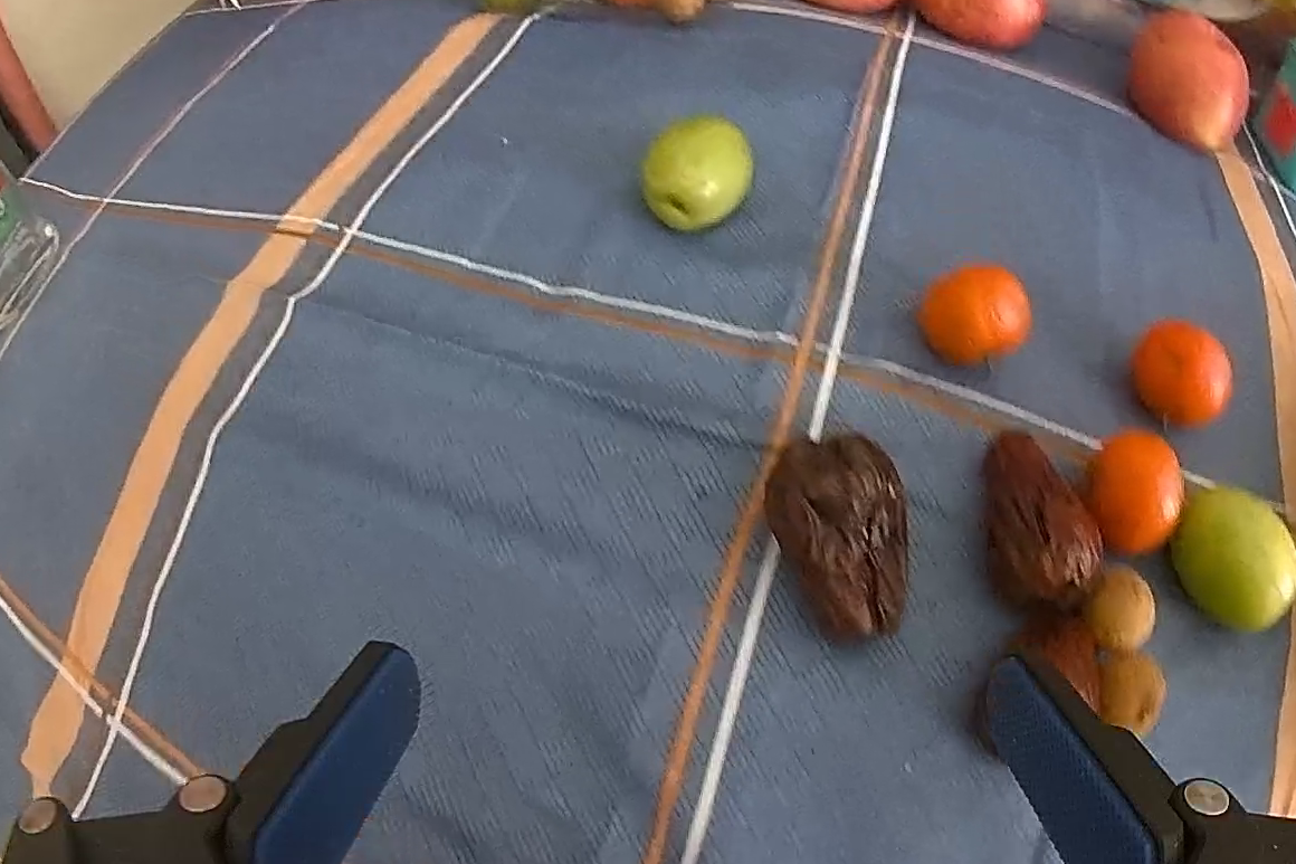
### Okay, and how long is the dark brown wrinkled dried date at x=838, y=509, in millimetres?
52

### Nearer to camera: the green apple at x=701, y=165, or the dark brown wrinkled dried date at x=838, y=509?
dark brown wrinkled dried date

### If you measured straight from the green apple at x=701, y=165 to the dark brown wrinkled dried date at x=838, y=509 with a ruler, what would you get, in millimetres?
132

